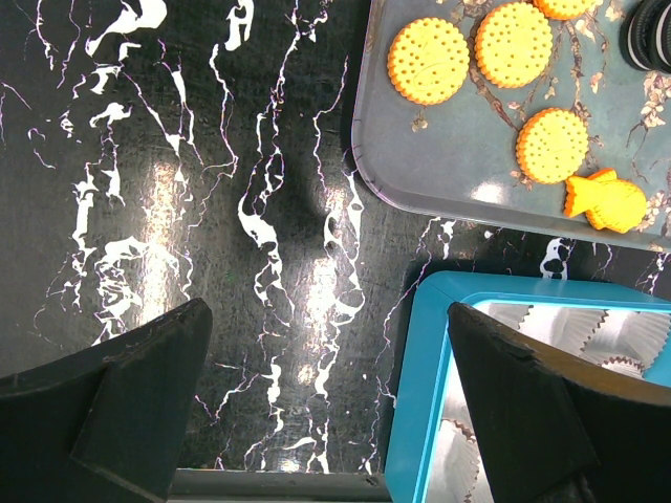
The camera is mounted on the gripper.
[request] If I push the orange fish-shaped cookie from its left side, will it move away from the centre or toward the centre of the photo?
[reply] Away from the centre.
[request] From which side should air be blown at the orange fish-shaped cookie to move it toward the photo's middle, left or right?
[reply] Right.
